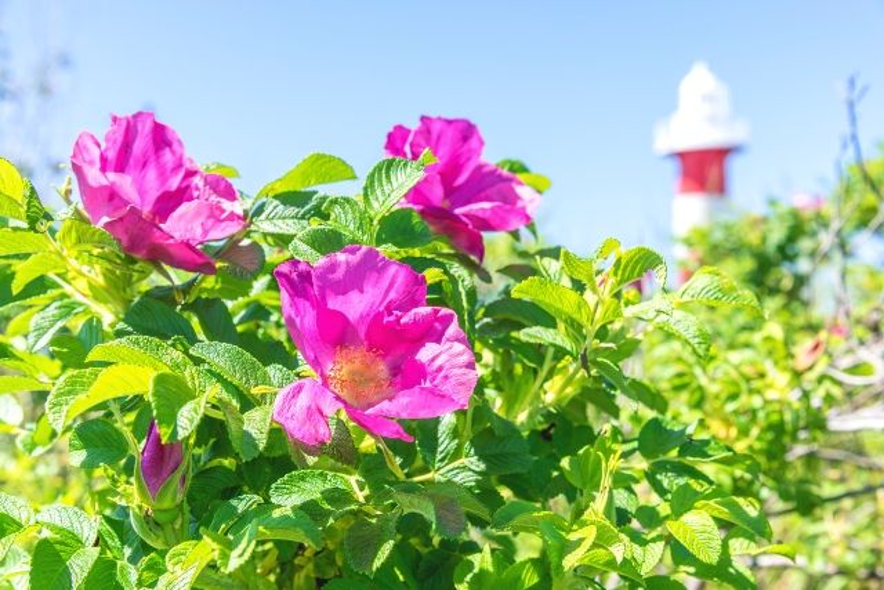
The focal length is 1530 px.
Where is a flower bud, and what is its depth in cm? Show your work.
Position in the image: (162, 471)
Endpoints: (154, 422), (166, 509)
Apparent size = √((166 − 154)² + (509 − 422)²) = 88 px
True size ≈ 3.4 cm
Depth = focal length × true size ÷ apparent size = 1530 × 3.4 ÷ 88 = 59.1 cm
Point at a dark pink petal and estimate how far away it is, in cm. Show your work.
Position in the image: (156, 243)
Endpoints: (105, 220), (214, 271)
Apparent size = √((214 − 105)² + (271 − 220)²) = 120 px
True size ≈ 5.0 cm
Depth = focal length × true size ÷ apparent size = 1530 × 5.0 ÷ 120 = 63.8 cm
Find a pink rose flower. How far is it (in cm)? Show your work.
Position in the image: (369, 347)
Endpoints: (276, 270), (448, 412)
Apparent size = √((448 − 276)² + (412 − 270)²) = 223 px
True size ≈ 8.2 cm
Depth = focal length × true size ÷ apparent size = 1530 × 8.2 ÷ 223 = 56.3 cm
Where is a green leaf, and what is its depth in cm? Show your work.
Position in the image: (141, 354)
Endpoints: (93, 348), (192, 364)
Apparent size = √((192 − 93)² + (364 − 348)²) = 100 px
True size ≈ 3.6 cm
Depth = focal length × true size ÷ apparent size = 1530 × 3.6 ÷ 100 = 55.1 cm
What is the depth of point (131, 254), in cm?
64.1
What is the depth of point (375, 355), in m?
0.57
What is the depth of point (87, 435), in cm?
60.9
